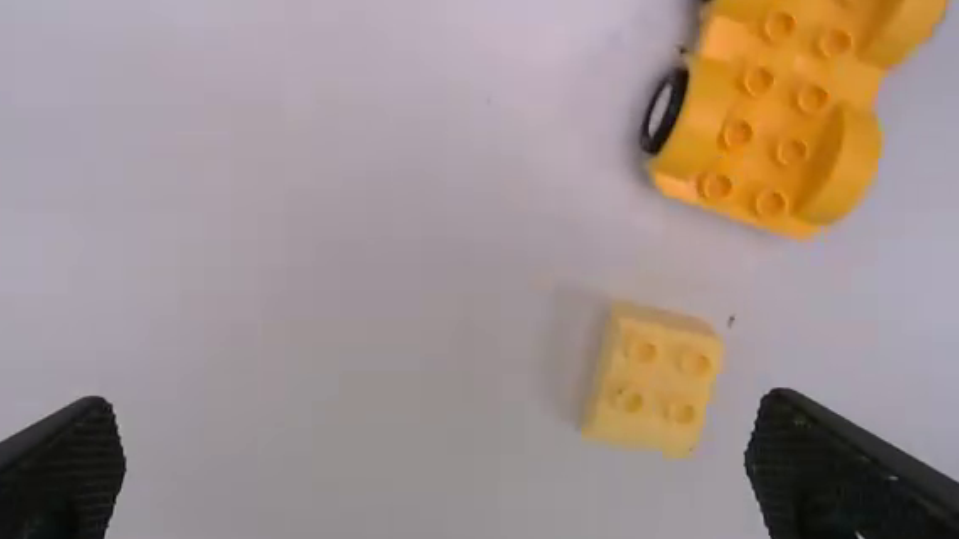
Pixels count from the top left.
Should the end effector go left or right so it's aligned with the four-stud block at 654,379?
right

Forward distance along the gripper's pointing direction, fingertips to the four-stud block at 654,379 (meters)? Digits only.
0.086

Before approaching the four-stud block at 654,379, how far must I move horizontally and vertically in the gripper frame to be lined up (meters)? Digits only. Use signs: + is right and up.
(0.067, -0.068)

